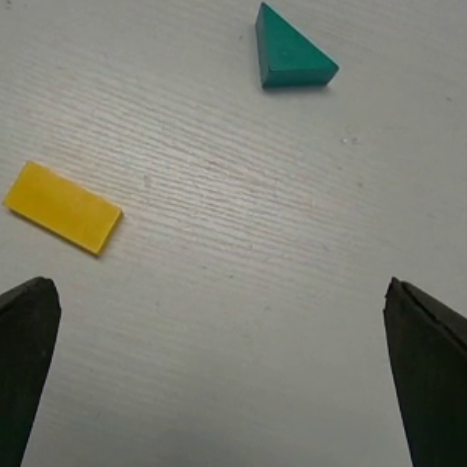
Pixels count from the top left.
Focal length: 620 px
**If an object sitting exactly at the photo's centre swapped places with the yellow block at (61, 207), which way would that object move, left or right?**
Left.

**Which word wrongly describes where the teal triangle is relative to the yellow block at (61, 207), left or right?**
Left.

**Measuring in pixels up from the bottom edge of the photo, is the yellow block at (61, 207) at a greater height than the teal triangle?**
No.

